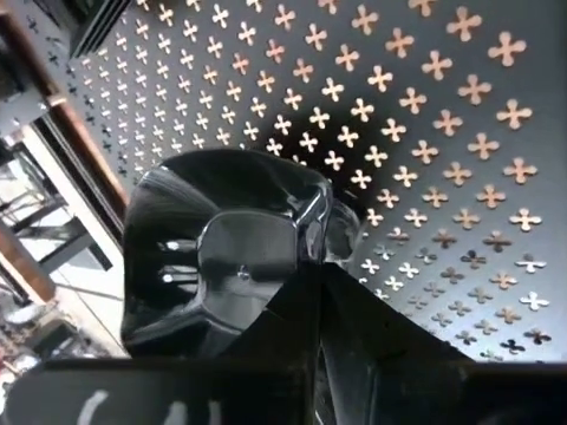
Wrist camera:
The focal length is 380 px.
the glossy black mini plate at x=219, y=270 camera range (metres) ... 0.121
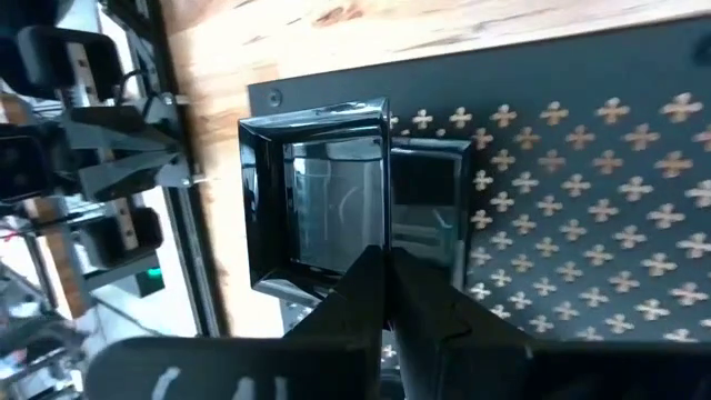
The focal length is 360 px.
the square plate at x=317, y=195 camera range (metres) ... 0.136
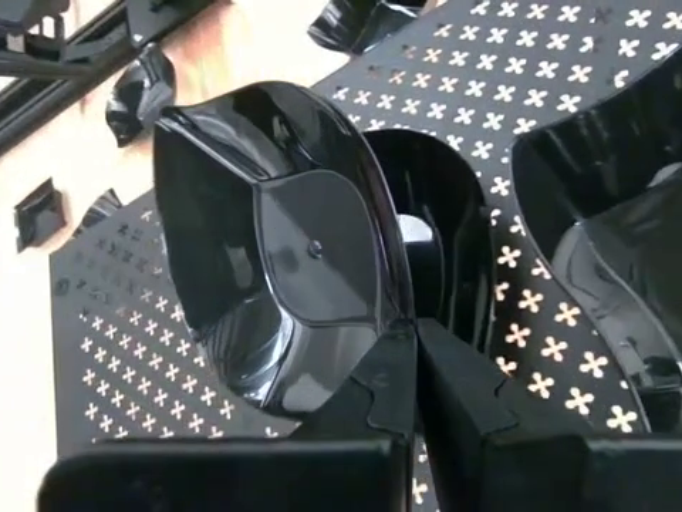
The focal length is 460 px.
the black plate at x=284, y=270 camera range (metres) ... 0.133
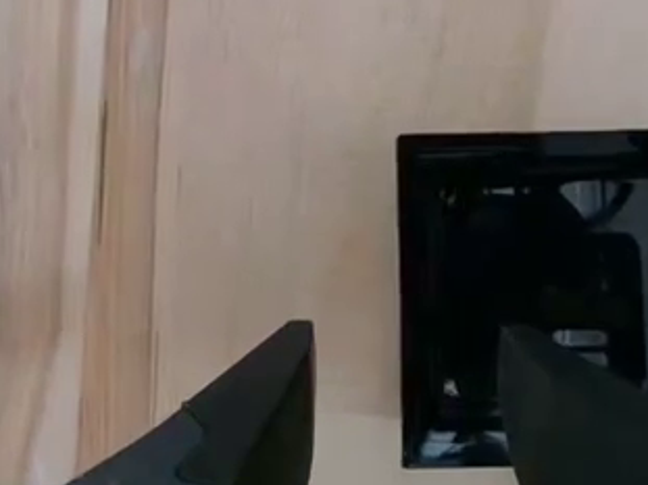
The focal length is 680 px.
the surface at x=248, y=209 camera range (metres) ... 0.145
